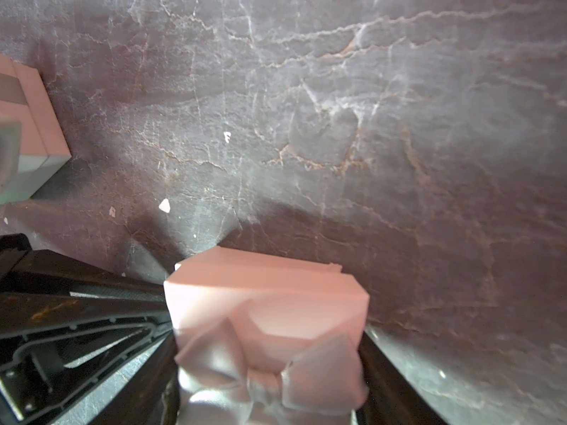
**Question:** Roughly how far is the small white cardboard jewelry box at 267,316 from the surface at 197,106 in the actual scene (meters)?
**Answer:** 0.112 m

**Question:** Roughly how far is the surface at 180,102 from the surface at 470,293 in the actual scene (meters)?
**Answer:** 0.169 m

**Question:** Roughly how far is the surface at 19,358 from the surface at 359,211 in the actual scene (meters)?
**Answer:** 0.158 m

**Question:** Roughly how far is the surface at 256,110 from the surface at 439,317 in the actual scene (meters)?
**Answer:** 0.124 m

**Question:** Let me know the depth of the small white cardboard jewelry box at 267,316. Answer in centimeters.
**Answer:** 8.3 cm

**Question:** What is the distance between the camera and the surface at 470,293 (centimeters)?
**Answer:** 10.7 cm

